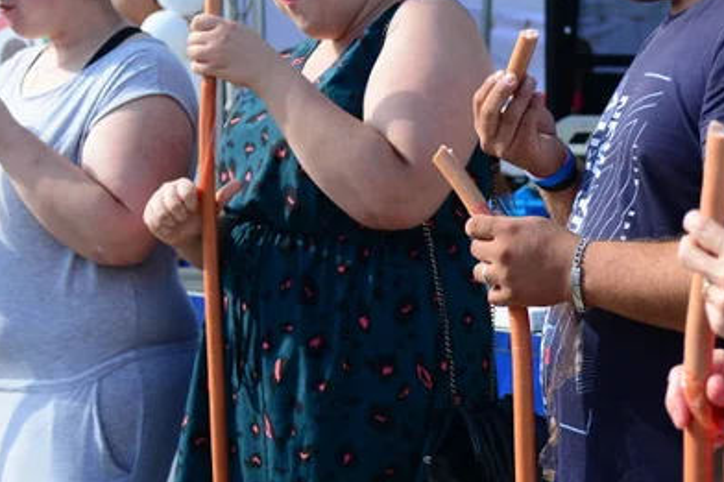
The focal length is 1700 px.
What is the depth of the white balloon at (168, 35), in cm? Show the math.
Edges: (141, 25), (186, 63)
Real span ≈ 25.1 cm
Span in pixels = √((186 − 141)² + (63 − 25)²) = 59 px
Depth = focal length × real span / span in pixels = 1700 × 25.1 / 59 = 723.2 cm
